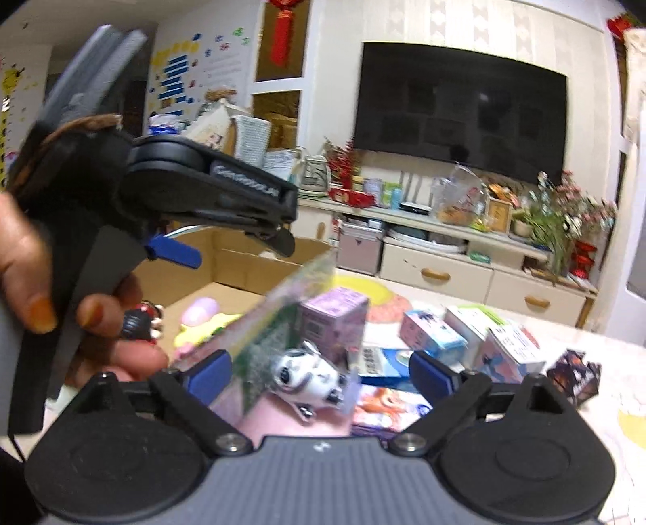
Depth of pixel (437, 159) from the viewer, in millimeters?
1393 mm

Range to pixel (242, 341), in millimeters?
214 mm

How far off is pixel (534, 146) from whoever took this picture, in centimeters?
112.8 cm

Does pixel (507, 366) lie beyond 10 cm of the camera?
Yes

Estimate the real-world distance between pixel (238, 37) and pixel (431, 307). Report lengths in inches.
91.6 in

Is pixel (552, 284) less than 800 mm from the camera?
No

